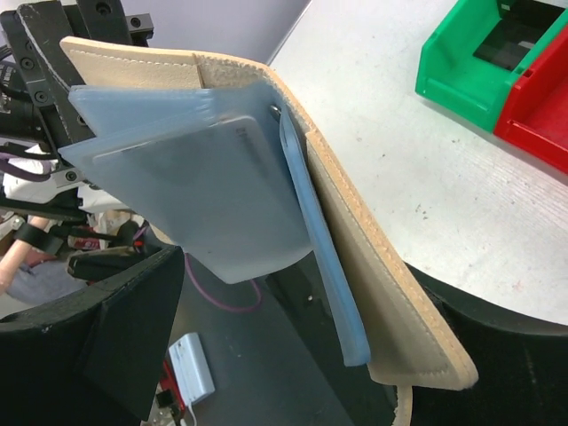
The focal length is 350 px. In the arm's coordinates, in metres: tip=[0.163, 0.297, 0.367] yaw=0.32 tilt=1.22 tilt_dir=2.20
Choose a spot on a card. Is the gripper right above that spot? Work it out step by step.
Card: pixel (205, 186)
Going straight down, the gripper lands at: (467, 282)
Error right in the image ≈ -0.002 m
Error up in the image ≈ 0.022 m
Image right, in the arm's axes = (cos(yaw), sin(yaw)) = (cos(0.32), sin(0.32)) = (0.949, 0.315)
Image up, in the arm's axes = (-sin(yaw), cos(yaw)) = (-0.315, 0.949)
Move = error right × image right + error up × image up = -0.002 × (0.949, 0.315) + 0.022 × (-0.315, 0.949) = (-0.009, 0.020) m
New position = tip + move = (0.163, 0.297) + (-0.009, 0.020) = (0.154, 0.317) m
Length of the move = √((-0.009)² + 0.020²) = 0.022 m
Lined up (within 0.02 m)? 0.022 ≥ 0.02, so no
